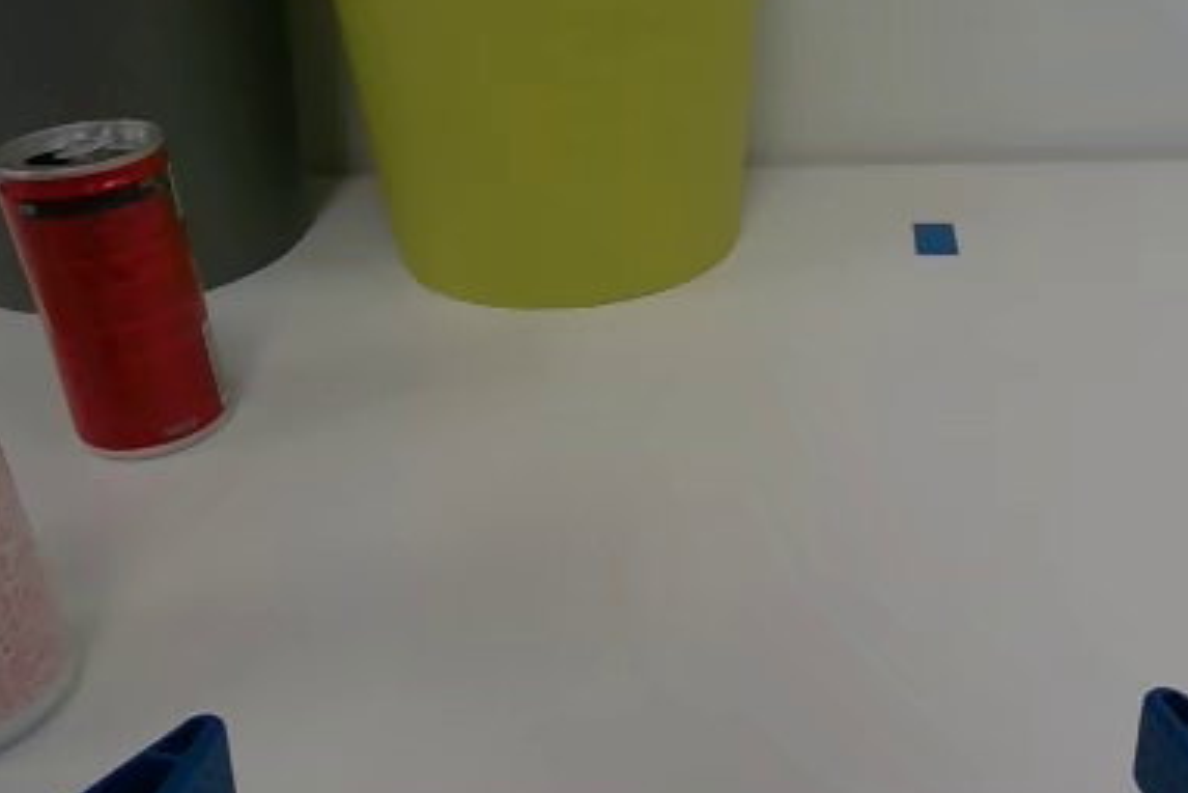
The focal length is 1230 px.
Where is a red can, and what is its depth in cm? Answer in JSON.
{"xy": [101, 241], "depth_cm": 38.3}
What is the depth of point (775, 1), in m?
0.617
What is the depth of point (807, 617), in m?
0.337
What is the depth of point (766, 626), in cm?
33.3
